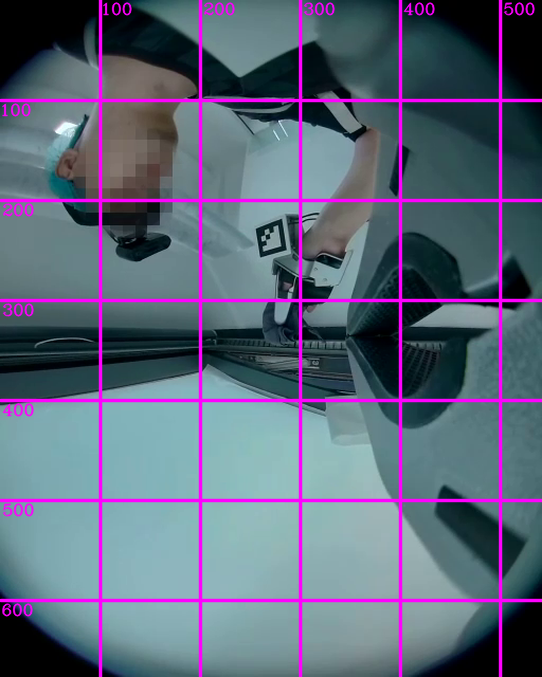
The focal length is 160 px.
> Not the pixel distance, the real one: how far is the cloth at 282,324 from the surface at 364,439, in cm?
24.5 centimetres.
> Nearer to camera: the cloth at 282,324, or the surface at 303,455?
The surface at 303,455.
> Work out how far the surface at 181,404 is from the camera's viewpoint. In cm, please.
27.1 centimetres.
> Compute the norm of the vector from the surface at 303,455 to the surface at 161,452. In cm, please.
18.8 centimetres.
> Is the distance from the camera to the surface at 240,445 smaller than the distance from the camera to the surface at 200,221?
Yep.
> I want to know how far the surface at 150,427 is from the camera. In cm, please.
18.7 centimetres.
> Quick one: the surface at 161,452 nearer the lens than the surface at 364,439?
Yep.
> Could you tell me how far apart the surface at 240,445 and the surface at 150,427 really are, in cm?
13.8 centimetres.
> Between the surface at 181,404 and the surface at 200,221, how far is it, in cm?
100.7 centimetres.
